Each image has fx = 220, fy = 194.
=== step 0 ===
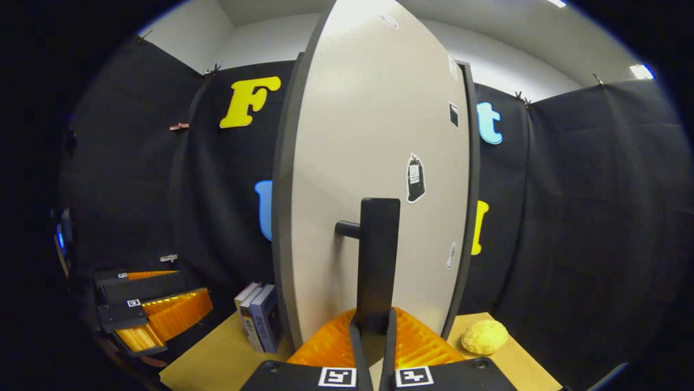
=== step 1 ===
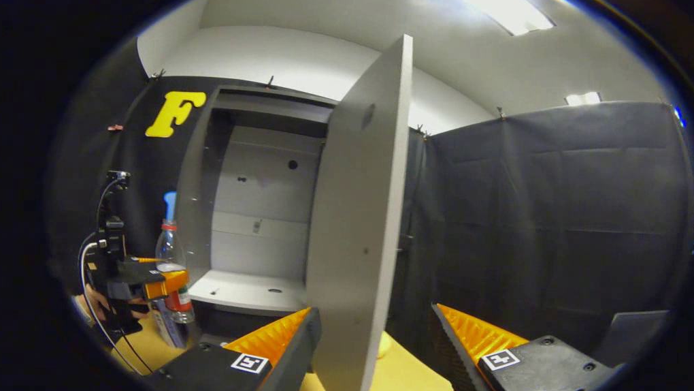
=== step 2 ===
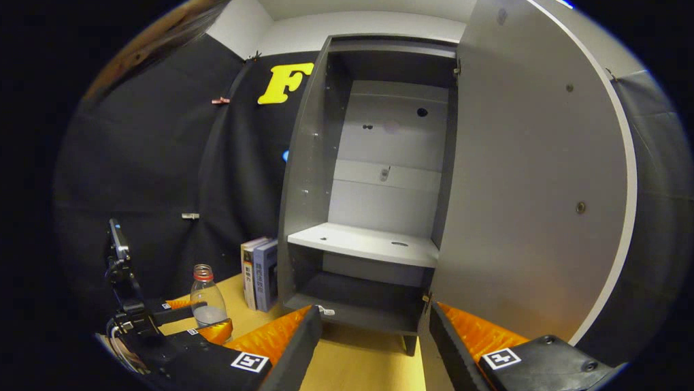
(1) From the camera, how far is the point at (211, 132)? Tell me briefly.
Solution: Roughly 956 millimeters from the viewpoint.
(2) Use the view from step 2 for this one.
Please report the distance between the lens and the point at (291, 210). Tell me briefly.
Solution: Depth: 487 millimeters.
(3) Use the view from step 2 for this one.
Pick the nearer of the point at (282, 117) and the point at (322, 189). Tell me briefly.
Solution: The point at (322, 189), it seems.
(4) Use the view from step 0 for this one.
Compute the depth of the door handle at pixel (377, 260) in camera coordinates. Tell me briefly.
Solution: Roughly 113 millimeters from the viewpoint.
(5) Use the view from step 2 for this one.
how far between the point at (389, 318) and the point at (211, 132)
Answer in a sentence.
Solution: It comes to 1212 millimeters.
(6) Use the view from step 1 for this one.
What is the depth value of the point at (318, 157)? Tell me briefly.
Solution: Close to 849 millimeters.
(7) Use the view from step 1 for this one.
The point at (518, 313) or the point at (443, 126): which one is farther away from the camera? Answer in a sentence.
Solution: That's the point at (443, 126).
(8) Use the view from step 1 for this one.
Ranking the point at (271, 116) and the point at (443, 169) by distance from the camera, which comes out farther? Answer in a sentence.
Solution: The farther one is the point at (443, 169).
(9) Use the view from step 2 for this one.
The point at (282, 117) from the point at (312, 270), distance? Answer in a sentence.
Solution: It's about 797 millimeters.
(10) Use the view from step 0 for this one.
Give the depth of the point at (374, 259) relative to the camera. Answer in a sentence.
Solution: I'd estimate 113 millimeters.
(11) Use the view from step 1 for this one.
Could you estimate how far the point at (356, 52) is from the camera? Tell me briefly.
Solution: Looks like 1292 millimeters.
